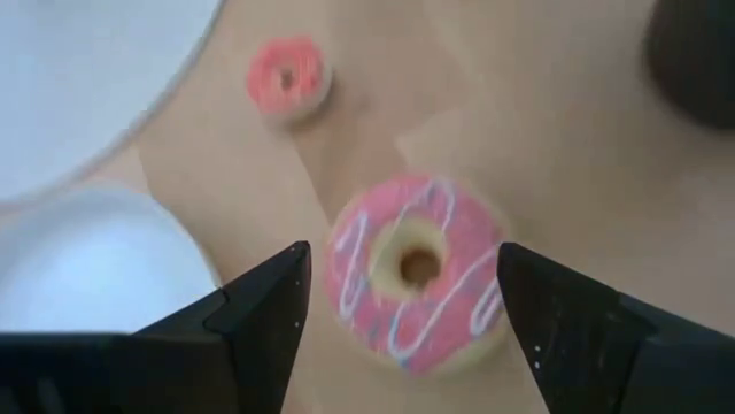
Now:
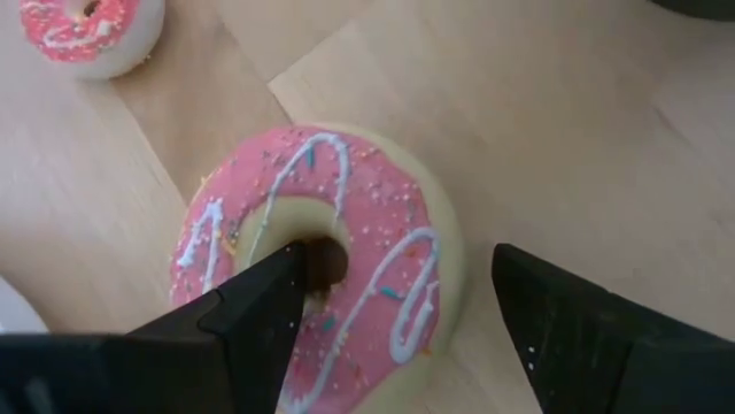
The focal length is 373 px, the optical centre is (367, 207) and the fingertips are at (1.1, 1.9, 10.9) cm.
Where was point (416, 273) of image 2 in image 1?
[491, 278]
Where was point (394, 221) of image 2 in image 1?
[480, 243]
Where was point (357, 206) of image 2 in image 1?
[456, 230]
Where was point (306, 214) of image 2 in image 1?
[421, 231]
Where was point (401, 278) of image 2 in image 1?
[481, 280]
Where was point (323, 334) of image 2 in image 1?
[422, 310]
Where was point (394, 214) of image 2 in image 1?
[481, 238]
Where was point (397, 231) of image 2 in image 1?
[482, 250]
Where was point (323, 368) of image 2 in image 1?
[422, 333]
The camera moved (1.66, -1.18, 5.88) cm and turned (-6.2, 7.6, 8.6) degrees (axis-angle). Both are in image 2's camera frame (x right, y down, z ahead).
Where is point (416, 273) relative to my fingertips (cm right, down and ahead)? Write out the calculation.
Same point in image 1: (491, 278)
Lens distortion: small
With the camera's turn undone = (491, 278) rotated by (6.2, -7.6, -8.6) degrees = (443, 220)
Shift in y = 220 - 273 = -53 px
Pixels from centre = 220 - 207 = 13 px
Depth = (focal length · move down - pixels from centre · move ahead) / shift = (373 · (-1.18) - 13 · 5.88) / (-53) = (-440.14 - 76.44) / (-53) = -516.58 / (-53) = 9.7 cm
Right of the camera = (x - centre x) · depth / focal length = (416 - 367) · 9.7 / 373 = 1.3 cm
Down from the camera = (y - centre y) · depth / focal length = (273 - 207) · 9.7 / 373 = 1.7 cm
From the fingertips = (right, down, depth) - fingertips = (1.3, 1.7, 9.7) - (1.1, 1.9, 10.9) = (0.2, -0.2, -1.2) cm
If I closed now, would that point be between the fingertips? yes
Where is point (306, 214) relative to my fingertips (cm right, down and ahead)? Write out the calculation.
Same point in image 1: (421, 231)
Lens distortion: small
With the camera's turn undone = (421, 231) rotated by (6.2, -7.6, -8.6) degrees = (371, 186)
Shift in x = 371 - 306 = 65 px
Pixels from centre = 371 - 367 = 4 px
Depth = (focal length · move right - pixels from centre · move ahead) / shift = (373 · 1.66 - 4 · 5.88) / 65 = (619.18 - 23.52) / 65 = 595.66 / 65 = 9.2 cm
Right of the camera = (x - centre x) · depth / focal length = (306 - 367) · 9.2 / 373 = -1.5 cm
Down from the camera = (y - centre y) · depth / focal length = (214 - 207) · 9.2 / 373 = 0.2 cm
From the fingertips = (right, down, depth) - fingertips = (-1.5, 0.2, 9.2) - (1.1, 1.9, 10.9) = (-2.6, -1.7, -1.7) cm
If I closed now, would that point be between the fingertips? no
